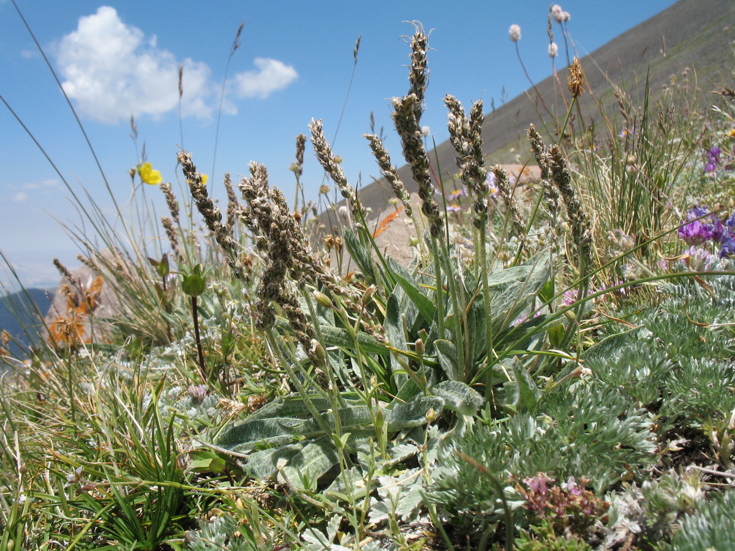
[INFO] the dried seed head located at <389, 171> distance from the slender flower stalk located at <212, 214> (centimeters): 6
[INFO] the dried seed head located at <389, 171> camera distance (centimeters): 20
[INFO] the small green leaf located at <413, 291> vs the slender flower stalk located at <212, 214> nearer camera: slender flower stalk
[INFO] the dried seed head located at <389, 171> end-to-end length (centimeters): 3
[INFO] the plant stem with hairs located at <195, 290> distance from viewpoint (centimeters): 26
